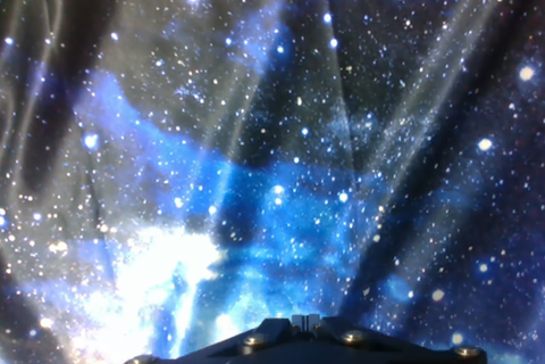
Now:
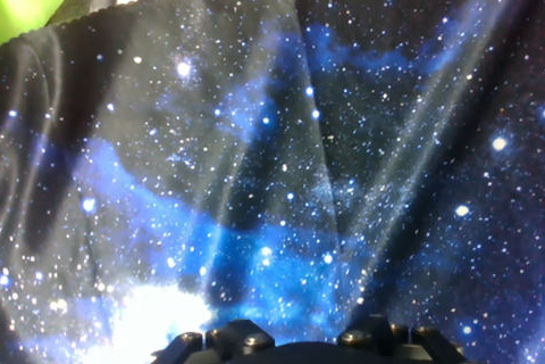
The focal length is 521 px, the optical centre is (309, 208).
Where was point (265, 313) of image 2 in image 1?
[276, 254]
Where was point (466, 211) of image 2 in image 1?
[489, 144]
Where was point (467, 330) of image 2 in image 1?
[483, 268]
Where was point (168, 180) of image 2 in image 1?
[176, 114]
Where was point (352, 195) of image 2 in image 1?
[370, 130]
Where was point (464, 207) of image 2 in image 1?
[488, 141]
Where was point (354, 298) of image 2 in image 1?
[370, 236]
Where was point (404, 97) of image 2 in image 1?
[429, 24]
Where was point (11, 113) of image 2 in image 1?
[8, 40]
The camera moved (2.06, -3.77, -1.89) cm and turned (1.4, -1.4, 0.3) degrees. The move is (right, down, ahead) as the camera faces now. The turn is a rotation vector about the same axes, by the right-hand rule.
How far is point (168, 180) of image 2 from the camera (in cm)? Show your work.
Match in image 1: (176, 114)
Lens distortion: small
With the camera's turn undone = (176, 114) rotated by (-1.4, 1.4, -0.3) degrees = (190, 128)
Shift in y = 128 - 180 = -52 px
Pixels from centre = 128 - 208 = -80 px
Depth = (focal length * move down - pixels from centre * move ahead) / shift = (521 * (-3.77) - (-80) * (-1.89)) / (-52) = (-1964.17 - 151.2) / (-52) = -2115.37 / (-52) = 40.7 cm
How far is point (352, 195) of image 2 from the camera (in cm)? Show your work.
Match in image 1: (370, 130)
Lens distortion: small
With the camera's turn undone = (370, 130) rotated by (-1.4, 1.4, -0.3) degrees = (382, 142)
Shift in y = 142 - 195 = -53 px
Pixels from centre = 142 - 208 = -66 px
Depth = (focal length * move down - pixels from centre * move ahead) / shift = (521 * (-3.77) - (-66) * (-1.89)) / (-53) = (-1964.17 - 124.74) / (-53) = -2088.91 / (-53) = 39.4 cm
